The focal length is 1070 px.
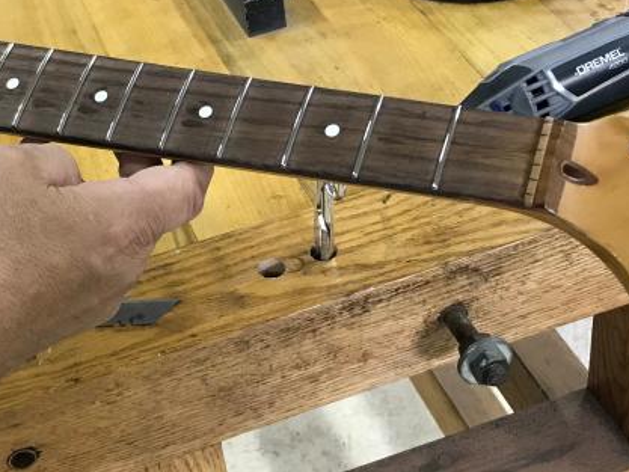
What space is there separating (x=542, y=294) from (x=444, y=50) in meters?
0.25

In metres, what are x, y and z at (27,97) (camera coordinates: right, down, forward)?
(-0.19, -0.09, 0.70)

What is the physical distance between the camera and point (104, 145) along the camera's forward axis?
2.18 feet

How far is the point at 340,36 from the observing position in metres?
0.89

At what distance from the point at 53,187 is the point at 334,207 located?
0.19m

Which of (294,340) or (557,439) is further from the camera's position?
(557,439)

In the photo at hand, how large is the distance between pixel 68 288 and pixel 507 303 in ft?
0.94

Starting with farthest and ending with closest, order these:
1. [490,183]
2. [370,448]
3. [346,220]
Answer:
[370,448] > [346,220] > [490,183]

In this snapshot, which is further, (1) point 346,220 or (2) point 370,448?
(2) point 370,448

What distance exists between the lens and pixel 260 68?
86 centimetres

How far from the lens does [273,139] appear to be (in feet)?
2.07

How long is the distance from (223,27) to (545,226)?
37 cm

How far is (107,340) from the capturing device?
2.10ft

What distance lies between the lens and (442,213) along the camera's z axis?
2.26 feet

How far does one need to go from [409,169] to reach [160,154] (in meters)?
0.16

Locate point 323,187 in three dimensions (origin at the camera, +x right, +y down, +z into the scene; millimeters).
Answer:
(5, -29, 647)

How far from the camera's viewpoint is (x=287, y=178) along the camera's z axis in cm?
76

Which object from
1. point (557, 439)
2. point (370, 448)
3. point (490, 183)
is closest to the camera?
point (490, 183)

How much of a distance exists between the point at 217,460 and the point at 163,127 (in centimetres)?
22

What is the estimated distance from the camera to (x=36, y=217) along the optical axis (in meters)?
0.57

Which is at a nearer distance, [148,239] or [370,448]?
[148,239]

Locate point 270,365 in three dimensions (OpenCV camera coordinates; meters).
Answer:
(-0.03, 0.08, 0.66)

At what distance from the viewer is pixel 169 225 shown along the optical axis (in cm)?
62
